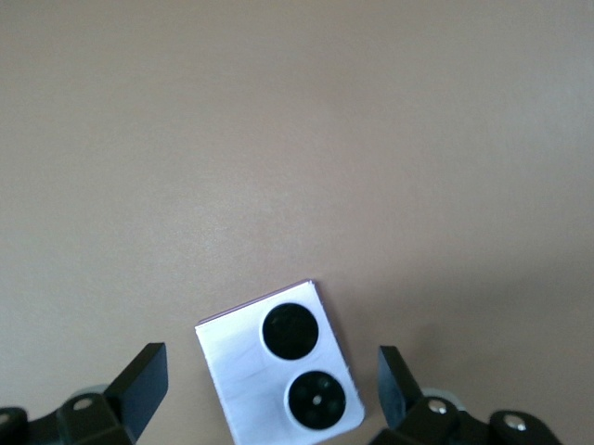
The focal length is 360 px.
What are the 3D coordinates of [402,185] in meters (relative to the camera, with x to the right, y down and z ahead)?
(0.065, -0.024, 0.228)

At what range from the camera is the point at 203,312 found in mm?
226

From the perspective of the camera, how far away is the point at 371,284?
0.221 m

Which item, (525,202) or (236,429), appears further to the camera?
(525,202)

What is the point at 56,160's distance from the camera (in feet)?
0.811

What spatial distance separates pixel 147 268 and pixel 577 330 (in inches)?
10.47

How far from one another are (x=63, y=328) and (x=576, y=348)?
316 millimetres

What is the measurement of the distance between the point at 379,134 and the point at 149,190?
6.15 inches

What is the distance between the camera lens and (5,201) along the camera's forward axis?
0.246 metres

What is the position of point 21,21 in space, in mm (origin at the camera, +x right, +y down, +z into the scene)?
(-205, -150, 264)

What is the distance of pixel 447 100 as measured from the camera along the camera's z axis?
233 millimetres

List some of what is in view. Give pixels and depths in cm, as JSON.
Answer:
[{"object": "phone", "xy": [239, 361], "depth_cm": 20.5}]

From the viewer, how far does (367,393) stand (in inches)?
8.38

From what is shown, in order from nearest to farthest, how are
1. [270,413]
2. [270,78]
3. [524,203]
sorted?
1. [270,413]
2. [524,203]
3. [270,78]

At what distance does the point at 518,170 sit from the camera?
22.4 centimetres

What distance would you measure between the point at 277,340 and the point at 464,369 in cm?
11.2

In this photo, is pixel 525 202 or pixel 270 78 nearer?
pixel 525 202

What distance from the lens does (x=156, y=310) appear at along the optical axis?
0.749ft
